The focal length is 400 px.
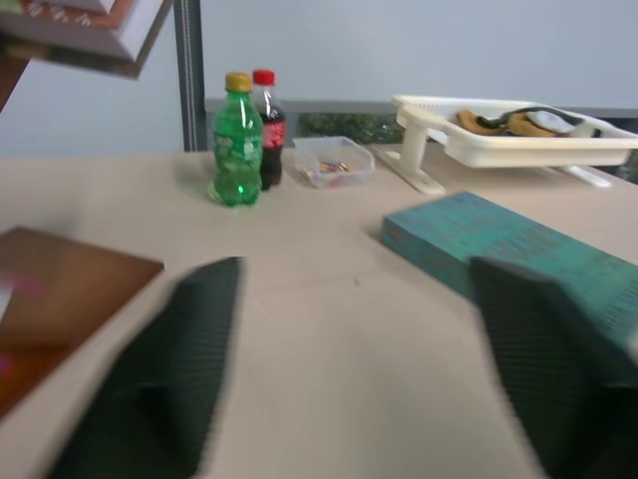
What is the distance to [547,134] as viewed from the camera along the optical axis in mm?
628

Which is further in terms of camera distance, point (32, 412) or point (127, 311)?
point (127, 311)

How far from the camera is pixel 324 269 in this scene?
0.398 meters

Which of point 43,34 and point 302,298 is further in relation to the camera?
point 302,298

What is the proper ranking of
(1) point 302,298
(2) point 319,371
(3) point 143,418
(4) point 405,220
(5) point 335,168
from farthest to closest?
(5) point 335,168 → (4) point 405,220 → (1) point 302,298 → (2) point 319,371 → (3) point 143,418

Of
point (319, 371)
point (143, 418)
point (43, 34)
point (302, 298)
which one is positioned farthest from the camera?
point (302, 298)

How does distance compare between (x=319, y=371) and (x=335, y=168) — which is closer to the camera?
(x=319, y=371)

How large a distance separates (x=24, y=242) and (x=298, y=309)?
0.911 ft

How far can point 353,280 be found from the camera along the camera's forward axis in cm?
38.5

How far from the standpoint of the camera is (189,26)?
2.374ft

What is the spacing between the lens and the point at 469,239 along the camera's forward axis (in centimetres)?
41.5

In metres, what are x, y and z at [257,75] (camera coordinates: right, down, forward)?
(-0.077, -0.203, 0.482)

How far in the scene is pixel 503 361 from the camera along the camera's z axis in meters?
0.087

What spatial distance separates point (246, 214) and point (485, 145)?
329 millimetres

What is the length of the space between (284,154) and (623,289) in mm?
513

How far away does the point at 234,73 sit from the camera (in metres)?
0.439

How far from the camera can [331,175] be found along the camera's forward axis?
1.879 feet

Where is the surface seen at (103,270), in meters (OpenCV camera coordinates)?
(-0.195, 0.028, 0.349)

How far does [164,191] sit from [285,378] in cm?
34.3

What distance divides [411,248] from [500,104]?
1.738 feet

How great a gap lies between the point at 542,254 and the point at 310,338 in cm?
26.1

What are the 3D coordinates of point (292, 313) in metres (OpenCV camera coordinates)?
(-0.024, 0.063, 0.335)

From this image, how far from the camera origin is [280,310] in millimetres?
338
